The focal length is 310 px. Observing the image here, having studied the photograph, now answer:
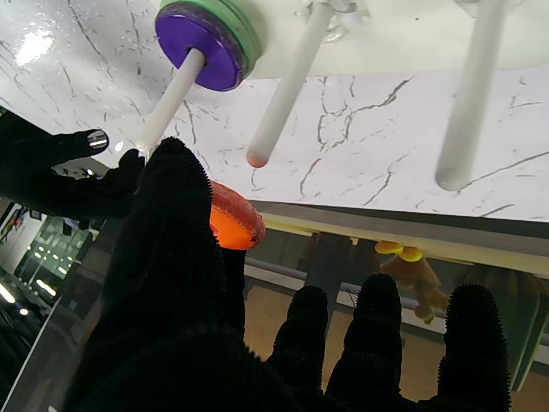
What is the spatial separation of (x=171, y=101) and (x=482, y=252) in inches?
22.04

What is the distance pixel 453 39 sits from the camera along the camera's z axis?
5.49 inches

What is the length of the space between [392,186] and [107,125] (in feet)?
1.486

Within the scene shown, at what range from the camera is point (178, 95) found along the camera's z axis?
0.576 ft

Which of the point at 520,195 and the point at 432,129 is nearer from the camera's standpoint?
the point at 432,129

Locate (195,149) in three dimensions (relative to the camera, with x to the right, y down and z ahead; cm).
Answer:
(-11.9, -8.5, 48.0)

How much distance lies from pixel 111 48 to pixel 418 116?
297 millimetres

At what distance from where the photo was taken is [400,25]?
0.144 metres

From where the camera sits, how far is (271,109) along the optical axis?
0.430 ft

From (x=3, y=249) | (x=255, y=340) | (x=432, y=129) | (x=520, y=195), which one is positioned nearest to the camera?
(x=432, y=129)

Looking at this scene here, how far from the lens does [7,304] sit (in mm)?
4421

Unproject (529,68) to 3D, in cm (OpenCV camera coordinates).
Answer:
(14.5, -7.8, 17.1)

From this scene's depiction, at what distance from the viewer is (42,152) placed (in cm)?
34.1

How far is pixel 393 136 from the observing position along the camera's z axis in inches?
10.67

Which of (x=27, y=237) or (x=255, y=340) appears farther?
(x=27, y=237)

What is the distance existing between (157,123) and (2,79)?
52.4cm

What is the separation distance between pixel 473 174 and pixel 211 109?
273 millimetres

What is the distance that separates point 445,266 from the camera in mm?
554

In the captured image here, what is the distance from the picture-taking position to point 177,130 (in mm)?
439

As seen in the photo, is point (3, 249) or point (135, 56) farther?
point (3, 249)

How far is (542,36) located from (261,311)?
72.1 cm

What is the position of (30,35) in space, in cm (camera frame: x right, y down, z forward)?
(-26.7, -18.6, 35.5)

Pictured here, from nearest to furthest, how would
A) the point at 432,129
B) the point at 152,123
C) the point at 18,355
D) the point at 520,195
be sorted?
the point at 152,123, the point at 432,129, the point at 520,195, the point at 18,355
